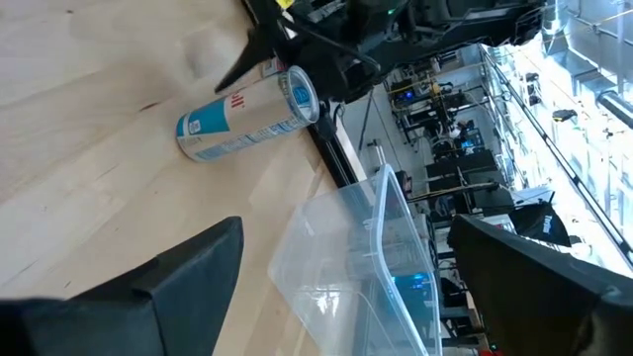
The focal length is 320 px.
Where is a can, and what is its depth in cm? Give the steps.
Position in the image: (271, 108)
Edge pixels: (235, 92), (258, 143)
Size in pixels = sqrt((258 - 235)**2 + (143 - 92)**2) = 56 px
Actual size ~ 4.8 cm
Distance = focal length * actual size / size in pixels = 320 * 4.8 / 56 = 27.4 cm
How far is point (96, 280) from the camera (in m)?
0.22
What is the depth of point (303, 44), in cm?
32.8
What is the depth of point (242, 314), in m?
0.33
